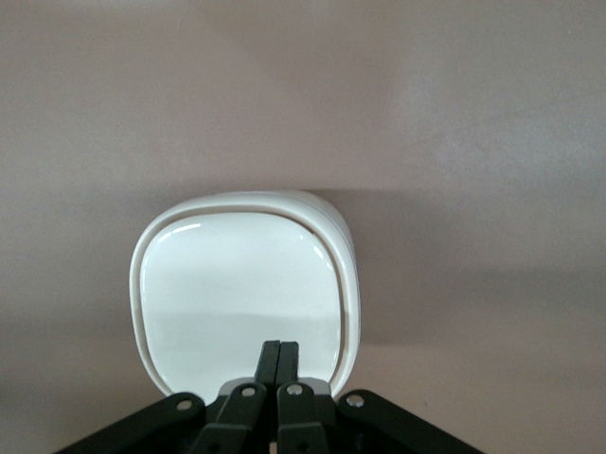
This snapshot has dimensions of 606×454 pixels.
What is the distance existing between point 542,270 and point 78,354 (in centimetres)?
45.9

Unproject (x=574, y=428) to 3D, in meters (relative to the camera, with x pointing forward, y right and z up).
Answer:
(0.318, 0.235, -0.177)

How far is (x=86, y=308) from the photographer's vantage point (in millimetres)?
376

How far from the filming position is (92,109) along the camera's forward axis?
1.126 feet

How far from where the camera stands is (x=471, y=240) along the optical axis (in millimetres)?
309

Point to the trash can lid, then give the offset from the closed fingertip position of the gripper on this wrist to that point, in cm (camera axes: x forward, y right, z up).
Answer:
(241, 294), offset (4.5, -2.6, 1.7)

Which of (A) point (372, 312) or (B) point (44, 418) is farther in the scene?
(B) point (44, 418)

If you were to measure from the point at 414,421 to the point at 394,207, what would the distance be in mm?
236

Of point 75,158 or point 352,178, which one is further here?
point 75,158

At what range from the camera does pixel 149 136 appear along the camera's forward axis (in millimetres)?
338

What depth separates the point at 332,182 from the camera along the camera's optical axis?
1.046 feet

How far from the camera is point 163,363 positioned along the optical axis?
212 millimetres

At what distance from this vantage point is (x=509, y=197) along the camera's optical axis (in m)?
0.299

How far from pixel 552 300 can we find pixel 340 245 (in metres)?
0.227

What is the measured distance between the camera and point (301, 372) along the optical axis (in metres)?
0.203

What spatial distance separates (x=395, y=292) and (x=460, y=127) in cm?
15.1

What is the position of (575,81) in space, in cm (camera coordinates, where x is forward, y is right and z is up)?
(28.0, 20.8, 11.3)

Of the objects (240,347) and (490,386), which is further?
(490,386)
